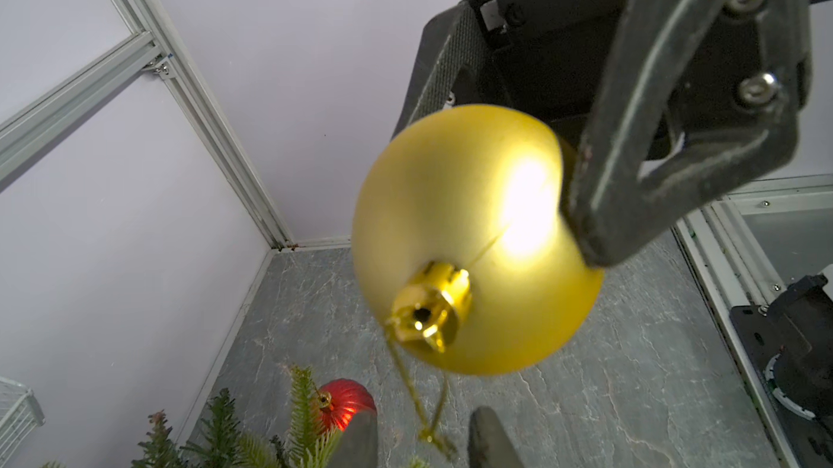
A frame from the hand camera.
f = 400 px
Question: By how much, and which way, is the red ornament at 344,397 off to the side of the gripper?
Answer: 5.3 centimeters to the left.

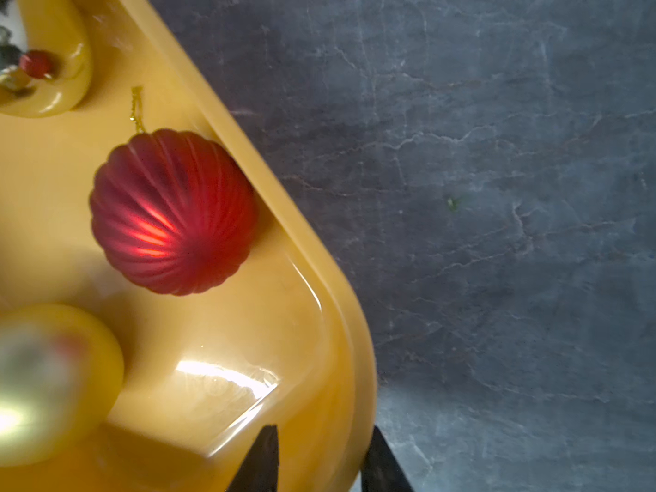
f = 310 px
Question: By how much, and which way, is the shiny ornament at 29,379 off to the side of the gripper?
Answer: 10.8 centimeters to the left.

